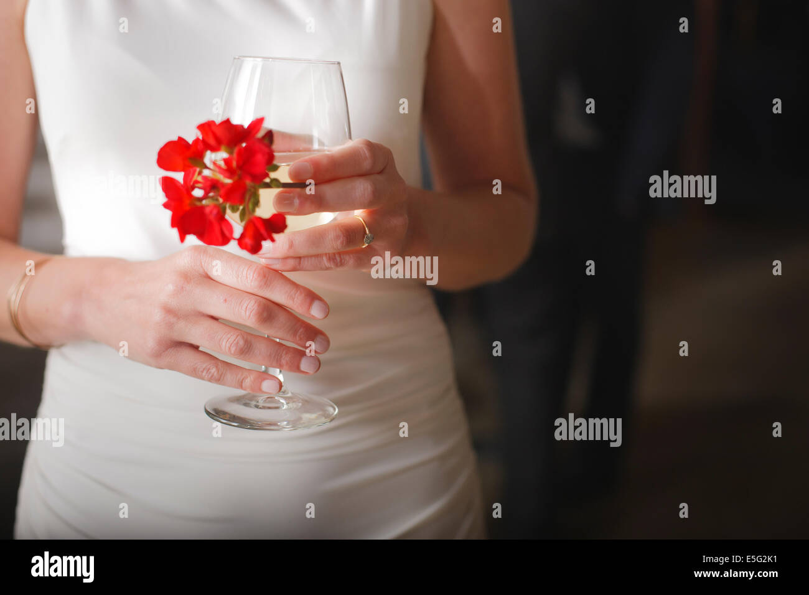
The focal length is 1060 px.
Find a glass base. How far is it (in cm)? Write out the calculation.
Location: (271, 411)
Opposite edges: (205, 411), (336, 412)
Apparent size = sqrt((336 - 205)^2 + (412 - 411)^2) = 131 px
True size: about 8.0 cm
Distance from the camera = focal length * true size / apparent size = 1060 * 8.0 / 131 = 64.7 cm
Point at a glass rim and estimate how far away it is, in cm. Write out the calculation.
Location: (286, 59)
Opposite edges: (233, 56), (339, 62)
Apparent size = sqrt((339 - 233)^2 + (62 - 56)^2) = 106 px
True size: about 5.7 cm
Distance from the camera = focal length * true size / apparent size = 1060 * 5.7 / 106 = 57.0 cm
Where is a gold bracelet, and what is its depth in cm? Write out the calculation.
Location: (18, 298)
Opposite edges: (22, 337), (35, 261)
Apparent size = sqrt((35 - 22)^2 + (337 - 261)^2) = 77 px
True size: about 5.2 cm
Distance from the camera = focal length * true size / apparent size = 1060 * 5.2 / 77 = 71.6 cm
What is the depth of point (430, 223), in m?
0.71
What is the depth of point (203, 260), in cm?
59.7
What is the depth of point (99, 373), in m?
0.73
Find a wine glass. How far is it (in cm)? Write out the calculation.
Location: (295, 137)
Opposite edges: (272, 428), (292, 59)
Apparent size = sqrt((292 - 272)^2 + (428 - 59)^2) = 370 px
True size: about 20.2 cm
Distance from the camera = focal length * true size / apparent size = 1060 * 20.2 / 370 = 57.9 cm
